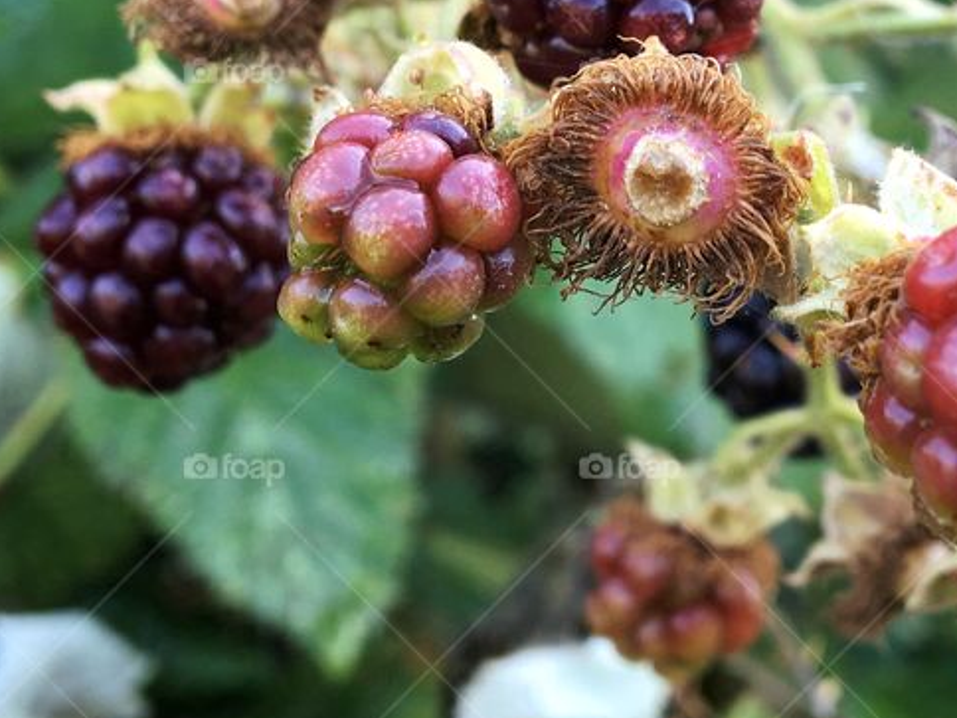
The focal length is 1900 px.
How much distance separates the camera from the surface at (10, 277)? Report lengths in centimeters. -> about 15.7 cm
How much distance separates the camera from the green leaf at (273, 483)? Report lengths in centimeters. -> about 14.3 cm
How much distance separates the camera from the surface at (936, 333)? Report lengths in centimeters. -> about 9.2 cm
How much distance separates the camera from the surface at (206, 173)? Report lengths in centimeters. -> about 11.9 cm
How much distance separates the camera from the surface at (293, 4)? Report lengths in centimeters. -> about 11.5 cm
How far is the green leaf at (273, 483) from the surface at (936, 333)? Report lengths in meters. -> about 0.067 m
